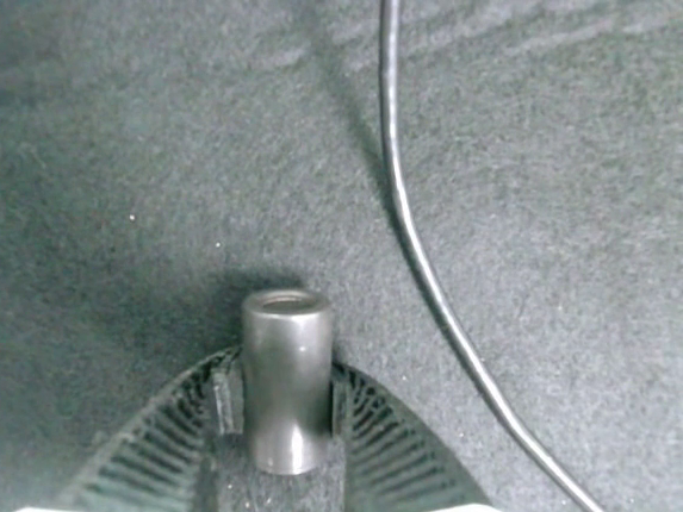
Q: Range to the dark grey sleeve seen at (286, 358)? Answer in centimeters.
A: ~10.8 centimeters
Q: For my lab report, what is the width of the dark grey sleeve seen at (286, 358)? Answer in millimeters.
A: ~18 millimeters
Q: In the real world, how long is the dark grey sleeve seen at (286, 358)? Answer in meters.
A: ~0.039 meters
